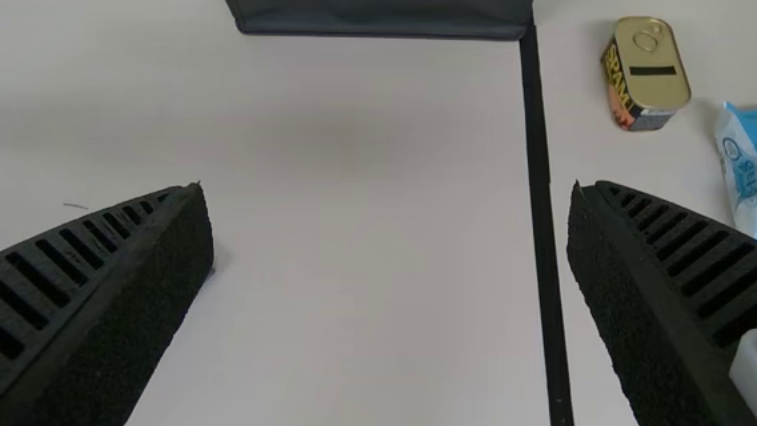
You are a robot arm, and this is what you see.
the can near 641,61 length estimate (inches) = 4.3
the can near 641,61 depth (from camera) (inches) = 18.7
